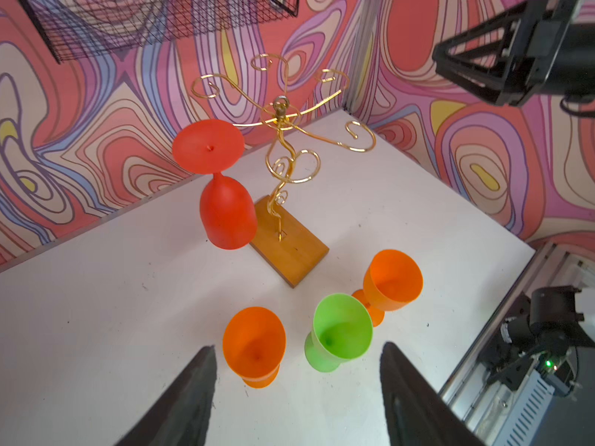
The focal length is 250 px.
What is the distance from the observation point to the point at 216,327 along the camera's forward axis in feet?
1.61

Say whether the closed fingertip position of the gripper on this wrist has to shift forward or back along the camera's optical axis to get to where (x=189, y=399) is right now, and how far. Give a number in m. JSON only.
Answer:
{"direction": "back", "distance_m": 0.023}

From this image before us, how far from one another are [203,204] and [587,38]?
0.42 m

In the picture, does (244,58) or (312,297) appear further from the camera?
(244,58)

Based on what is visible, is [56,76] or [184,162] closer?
[184,162]

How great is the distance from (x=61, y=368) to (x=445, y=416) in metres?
0.62

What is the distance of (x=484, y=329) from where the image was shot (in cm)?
53.4

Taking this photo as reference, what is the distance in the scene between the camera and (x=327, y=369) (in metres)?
0.45

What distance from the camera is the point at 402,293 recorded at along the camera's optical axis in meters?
0.42

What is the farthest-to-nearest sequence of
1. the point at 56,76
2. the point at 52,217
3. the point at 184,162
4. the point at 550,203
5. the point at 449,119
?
the point at 449,119 > the point at 550,203 > the point at 52,217 > the point at 56,76 > the point at 184,162

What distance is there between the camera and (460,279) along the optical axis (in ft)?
1.93

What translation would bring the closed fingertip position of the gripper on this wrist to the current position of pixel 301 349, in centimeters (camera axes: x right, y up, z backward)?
(0.9, -17.6, -38.8)

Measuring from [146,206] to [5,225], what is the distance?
255 millimetres

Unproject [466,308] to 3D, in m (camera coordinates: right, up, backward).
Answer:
(0.365, -0.172, -0.551)

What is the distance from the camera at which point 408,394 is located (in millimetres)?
72

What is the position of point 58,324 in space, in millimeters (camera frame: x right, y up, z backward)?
(-461, -183, -473)

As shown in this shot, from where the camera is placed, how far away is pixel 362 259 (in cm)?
59.6

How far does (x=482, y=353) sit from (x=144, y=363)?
64.0cm

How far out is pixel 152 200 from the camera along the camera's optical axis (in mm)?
648

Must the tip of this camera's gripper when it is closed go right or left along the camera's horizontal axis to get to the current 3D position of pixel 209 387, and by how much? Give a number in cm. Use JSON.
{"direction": "left", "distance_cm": 2.9}

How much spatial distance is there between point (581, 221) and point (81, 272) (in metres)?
1.14

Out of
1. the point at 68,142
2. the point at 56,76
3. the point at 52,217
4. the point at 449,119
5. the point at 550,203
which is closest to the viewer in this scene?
the point at 56,76

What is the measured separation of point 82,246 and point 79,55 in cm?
37.0

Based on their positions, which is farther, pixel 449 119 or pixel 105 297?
pixel 449 119

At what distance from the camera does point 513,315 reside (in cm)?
54.0

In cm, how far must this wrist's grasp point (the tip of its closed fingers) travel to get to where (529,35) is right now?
32.6

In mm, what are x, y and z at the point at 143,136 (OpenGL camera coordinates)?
(-363, 190, -575)
